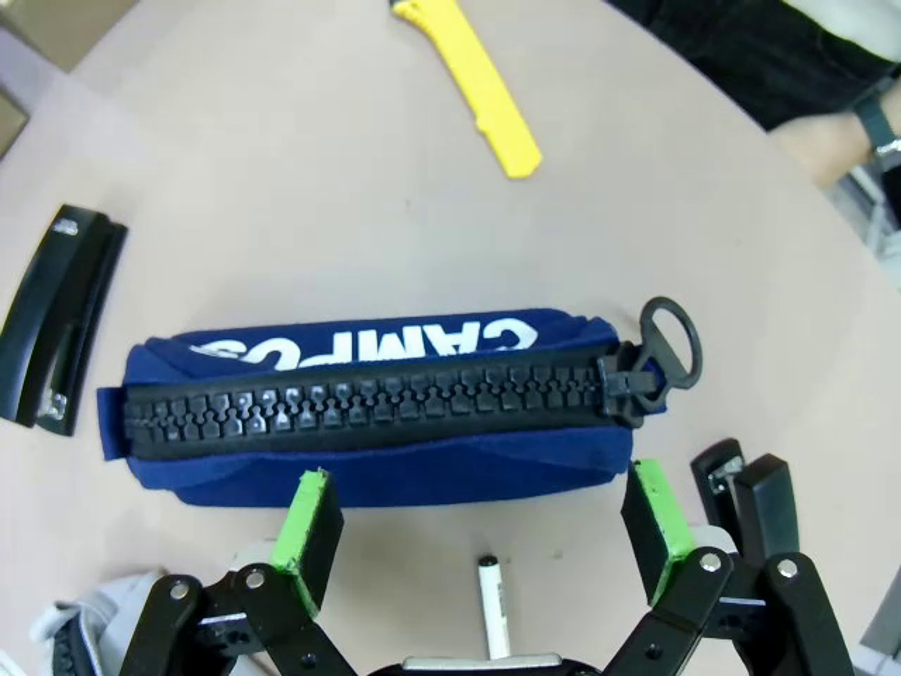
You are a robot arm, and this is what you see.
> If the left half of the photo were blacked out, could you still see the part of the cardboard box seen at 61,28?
no
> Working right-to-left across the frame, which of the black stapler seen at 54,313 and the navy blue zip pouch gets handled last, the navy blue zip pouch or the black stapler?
the black stapler
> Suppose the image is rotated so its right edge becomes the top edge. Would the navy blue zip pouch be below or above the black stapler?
above
